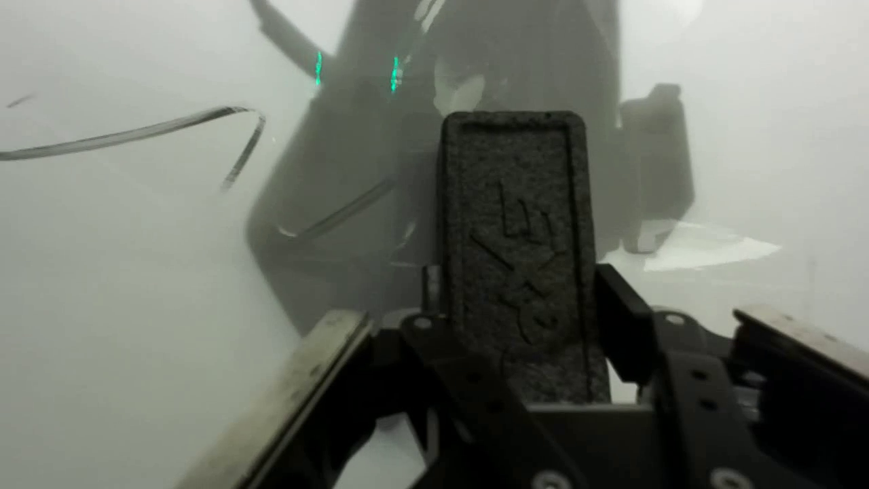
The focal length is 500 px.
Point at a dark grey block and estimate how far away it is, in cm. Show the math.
Position in the image: (517, 231)
Edge pixels: (443, 265), (594, 251)
Apparent span = √((594 − 443)² + (265 − 251)²) = 152 px
Real span ≈ 4.8 cm
Distance from the camera = focal length × real span ÷ apparent span = 500 × 4.8 ÷ 152 = 15.8 cm
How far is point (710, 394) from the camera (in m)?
0.09
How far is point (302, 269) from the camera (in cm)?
20.8
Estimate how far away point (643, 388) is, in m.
0.12
